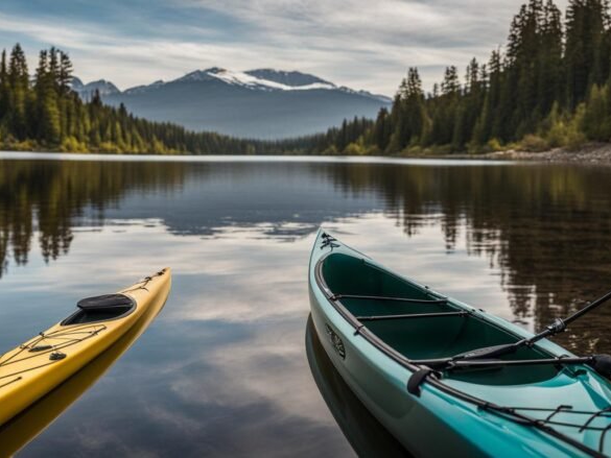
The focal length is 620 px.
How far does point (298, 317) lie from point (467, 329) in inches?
165

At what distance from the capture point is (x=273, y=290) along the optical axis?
14119 mm

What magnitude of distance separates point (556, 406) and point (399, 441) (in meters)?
1.86

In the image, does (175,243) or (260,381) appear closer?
(260,381)

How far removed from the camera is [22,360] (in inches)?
318

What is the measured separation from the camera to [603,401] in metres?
5.74

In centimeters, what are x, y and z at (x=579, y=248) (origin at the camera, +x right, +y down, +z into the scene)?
(808, 59, 1845)

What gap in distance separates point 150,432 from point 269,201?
2889cm

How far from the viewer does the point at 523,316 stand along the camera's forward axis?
11546mm

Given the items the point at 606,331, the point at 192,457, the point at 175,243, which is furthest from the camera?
the point at 175,243

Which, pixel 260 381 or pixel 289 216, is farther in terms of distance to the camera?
pixel 289 216

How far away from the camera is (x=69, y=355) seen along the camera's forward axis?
842 centimetres

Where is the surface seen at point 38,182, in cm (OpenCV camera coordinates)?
(-1937, -341, 4489)

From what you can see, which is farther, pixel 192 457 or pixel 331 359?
pixel 331 359

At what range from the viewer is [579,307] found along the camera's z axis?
1210cm

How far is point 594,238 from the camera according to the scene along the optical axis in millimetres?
20322

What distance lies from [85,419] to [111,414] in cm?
31

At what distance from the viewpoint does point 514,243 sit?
19922 millimetres

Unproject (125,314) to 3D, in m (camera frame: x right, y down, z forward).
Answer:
(-3.02, 1.44, 10.41)

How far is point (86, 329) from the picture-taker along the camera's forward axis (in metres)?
9.55

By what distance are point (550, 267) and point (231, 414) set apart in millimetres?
10896

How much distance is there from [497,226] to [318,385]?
16918 millimetres

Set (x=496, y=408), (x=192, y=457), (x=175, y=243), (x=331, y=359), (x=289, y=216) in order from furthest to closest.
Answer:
(x=289, y=216) → (x=175, y=243) → (x=331, y=359) → (x=192, y=457) → (x=496, y=408)
